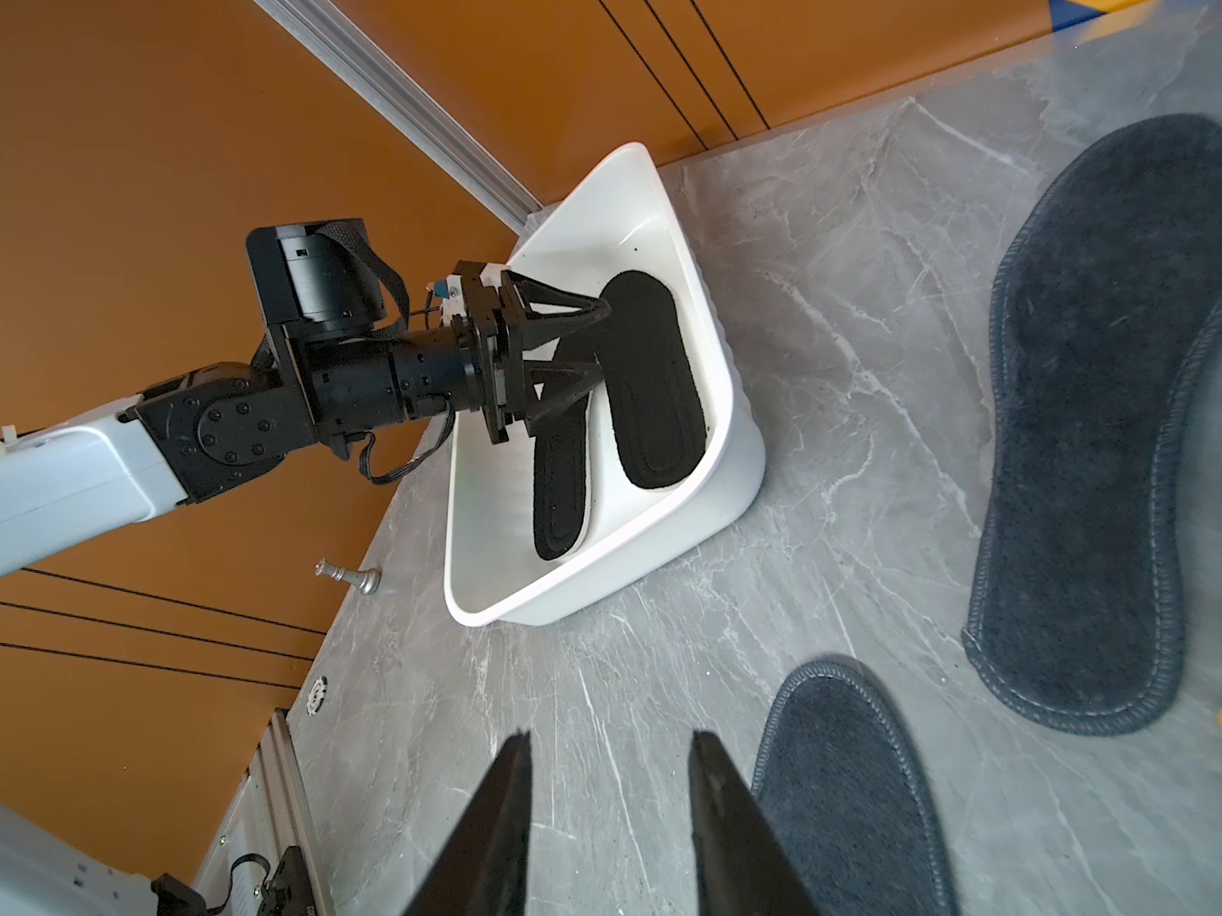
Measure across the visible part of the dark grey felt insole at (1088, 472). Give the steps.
Physical size ≈ 26.7 cm
Endpoints: (1041, 723), (1156, 118)
Apparent size = √((1156 − 1041)² + (723 − 118)²) = 616 px
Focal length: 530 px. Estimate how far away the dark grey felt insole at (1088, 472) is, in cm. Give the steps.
Distance from the camera = focal length × physical size / apparent size = 530 × 26.7 / 616 = 23.0 cm
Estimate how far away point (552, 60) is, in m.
0.52
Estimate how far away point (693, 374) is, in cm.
39.5
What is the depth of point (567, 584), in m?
0.31
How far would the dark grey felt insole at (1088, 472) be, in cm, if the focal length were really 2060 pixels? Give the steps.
Distance from the camera = focal length × physical size / apparent size = 2060 × 26.7 / 616 = 89.3 cm
